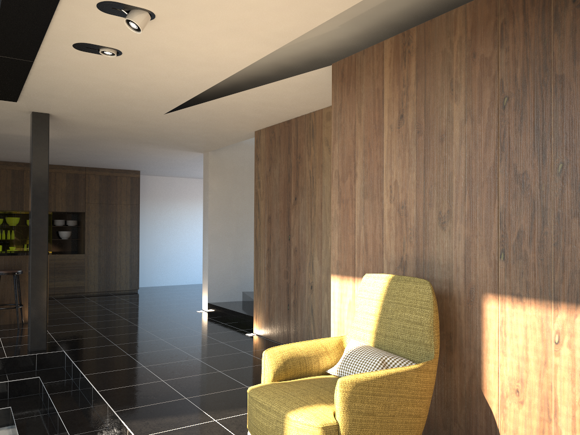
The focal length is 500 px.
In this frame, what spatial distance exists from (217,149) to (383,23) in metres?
4.96

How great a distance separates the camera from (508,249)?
2675mm

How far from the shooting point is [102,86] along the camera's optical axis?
4642mm

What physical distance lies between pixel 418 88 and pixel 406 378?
1.80 metres

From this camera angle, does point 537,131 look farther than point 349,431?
Yes

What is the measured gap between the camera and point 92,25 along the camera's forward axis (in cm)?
327

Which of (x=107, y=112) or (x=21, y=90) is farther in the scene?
(x=107, y=112)

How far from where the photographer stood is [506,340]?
8.79 feet

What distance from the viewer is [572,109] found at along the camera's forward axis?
7.87 feet

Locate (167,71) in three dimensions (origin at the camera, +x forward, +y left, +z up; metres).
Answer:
(4.20, 1.02, 1.28)

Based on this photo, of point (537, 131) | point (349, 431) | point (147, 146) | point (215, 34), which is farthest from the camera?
point (147, 146)

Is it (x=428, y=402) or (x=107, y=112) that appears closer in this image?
(x=428, y=402)

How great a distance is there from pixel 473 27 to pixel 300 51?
6.63 ft

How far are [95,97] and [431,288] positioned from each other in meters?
3.89

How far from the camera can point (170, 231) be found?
12464 mm

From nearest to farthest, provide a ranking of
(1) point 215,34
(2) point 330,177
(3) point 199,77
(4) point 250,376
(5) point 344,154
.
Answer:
(1) point 215,34
(5) point 344,154
(3) point 199,77
(4) point 250,376
(2) point 330,177

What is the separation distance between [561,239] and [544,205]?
0.19 meters

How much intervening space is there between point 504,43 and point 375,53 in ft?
3.41

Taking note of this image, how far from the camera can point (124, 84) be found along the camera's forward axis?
457cm

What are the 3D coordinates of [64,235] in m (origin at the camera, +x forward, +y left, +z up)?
(10.78, 4.84, -0.25)

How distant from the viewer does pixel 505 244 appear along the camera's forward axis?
2691 mm

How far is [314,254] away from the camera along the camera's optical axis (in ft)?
18.1

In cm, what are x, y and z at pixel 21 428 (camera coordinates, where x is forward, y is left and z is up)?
(436, 233, -177)
